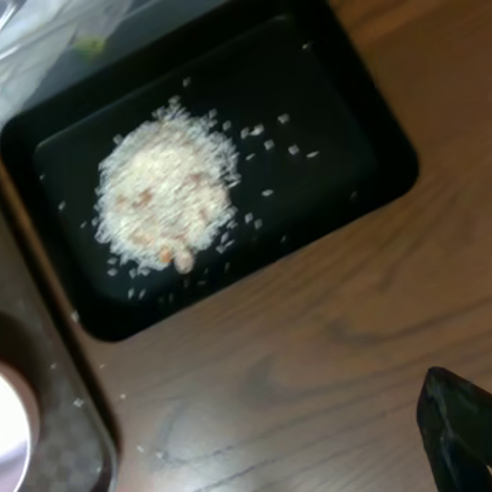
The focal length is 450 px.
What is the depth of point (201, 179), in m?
0.356
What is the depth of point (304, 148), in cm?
35.4
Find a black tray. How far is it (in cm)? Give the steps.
Position in the image: (263, 55)
Endpoints: (42, 240), (365, 72)
Span in the image = √((365 - 42)² + (240 - 72)²) = 364 px
Physical span ≈ 27.6 cm
Depth = focal length × physical span / span in the image = 450 × 27.6 / 364 = 34.1 cm
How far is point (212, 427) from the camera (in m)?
0.347
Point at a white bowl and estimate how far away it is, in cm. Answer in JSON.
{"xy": [4, 444], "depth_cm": 35.1}
